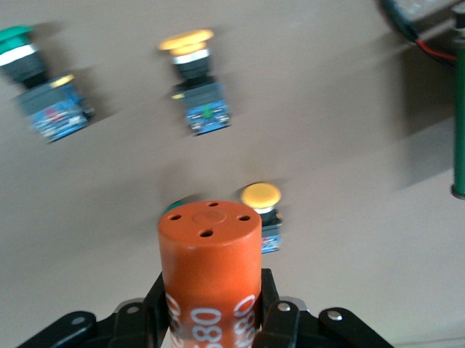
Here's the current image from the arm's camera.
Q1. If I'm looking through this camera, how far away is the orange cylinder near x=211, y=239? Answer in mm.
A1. About 104 mm.

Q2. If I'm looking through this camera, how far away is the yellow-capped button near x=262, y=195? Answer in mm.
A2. About 290 mm.

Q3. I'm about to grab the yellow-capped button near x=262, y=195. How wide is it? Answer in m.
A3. About 0.040 m.

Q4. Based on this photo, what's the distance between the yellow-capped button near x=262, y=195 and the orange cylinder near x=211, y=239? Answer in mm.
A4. About 190 mm.

